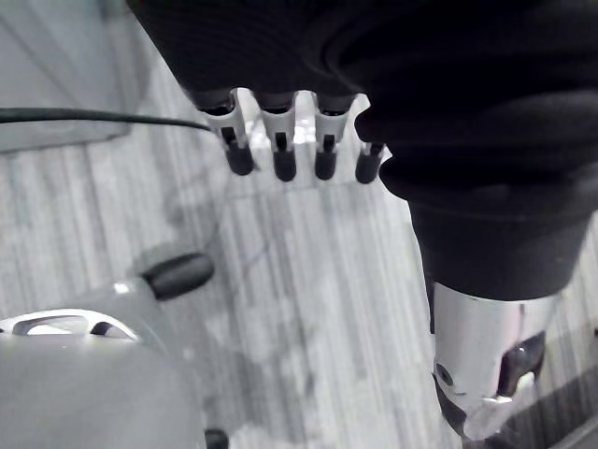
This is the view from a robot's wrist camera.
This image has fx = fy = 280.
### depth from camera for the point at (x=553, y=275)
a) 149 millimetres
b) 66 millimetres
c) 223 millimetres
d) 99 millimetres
b

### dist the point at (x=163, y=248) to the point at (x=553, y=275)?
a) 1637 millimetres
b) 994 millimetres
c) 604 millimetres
c

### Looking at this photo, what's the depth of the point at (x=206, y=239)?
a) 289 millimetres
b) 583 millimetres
b

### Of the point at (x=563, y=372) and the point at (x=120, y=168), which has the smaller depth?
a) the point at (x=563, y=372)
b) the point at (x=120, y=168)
b

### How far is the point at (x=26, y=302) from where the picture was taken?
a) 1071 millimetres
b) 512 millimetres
b

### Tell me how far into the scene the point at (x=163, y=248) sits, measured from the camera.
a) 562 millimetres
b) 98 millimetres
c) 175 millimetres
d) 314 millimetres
a

